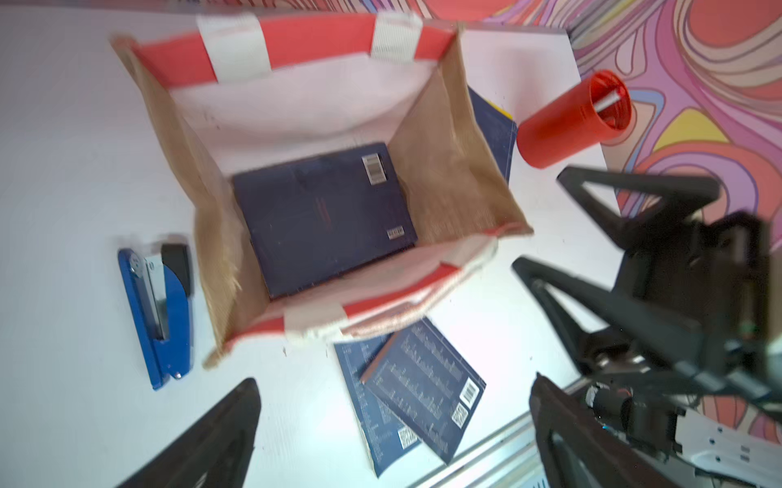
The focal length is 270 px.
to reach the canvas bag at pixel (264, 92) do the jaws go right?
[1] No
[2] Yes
1
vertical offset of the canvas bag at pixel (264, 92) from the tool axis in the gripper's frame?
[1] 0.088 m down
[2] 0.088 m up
2
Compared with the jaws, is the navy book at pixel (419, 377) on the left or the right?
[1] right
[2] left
1
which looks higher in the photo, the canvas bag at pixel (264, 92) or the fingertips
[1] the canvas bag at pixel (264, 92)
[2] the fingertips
1
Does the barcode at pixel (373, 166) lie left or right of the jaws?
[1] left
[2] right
1
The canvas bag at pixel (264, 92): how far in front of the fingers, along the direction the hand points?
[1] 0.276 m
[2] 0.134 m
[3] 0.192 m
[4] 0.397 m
3
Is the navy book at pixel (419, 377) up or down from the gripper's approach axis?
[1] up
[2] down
2
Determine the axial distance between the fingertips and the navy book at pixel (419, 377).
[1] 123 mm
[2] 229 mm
2
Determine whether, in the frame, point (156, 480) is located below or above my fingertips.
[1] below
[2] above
1
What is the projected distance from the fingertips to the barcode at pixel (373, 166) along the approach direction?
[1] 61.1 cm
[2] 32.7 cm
2
